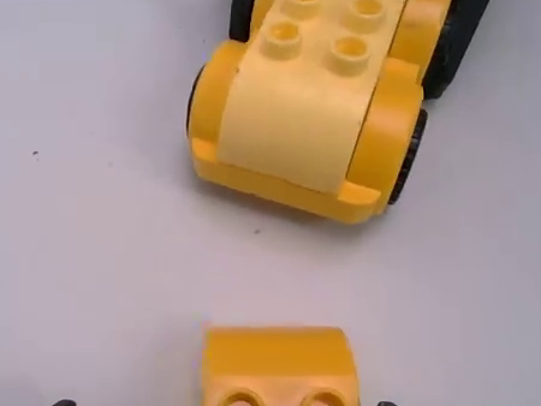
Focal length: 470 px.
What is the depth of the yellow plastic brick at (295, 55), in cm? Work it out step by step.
Actual size ≈ 3.1 cm
Edges: (251, 40), (375, 83)
Apparent size = sqrt((375 - 251)^2 + (83 - 40)^2) = 131 px
Depth = focal length * actual size / apparent size = 470 * 3.1 / 131 = 11.1 cm
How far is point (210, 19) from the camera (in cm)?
17.9
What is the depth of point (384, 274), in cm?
12.8
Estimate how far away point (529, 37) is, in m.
0.172
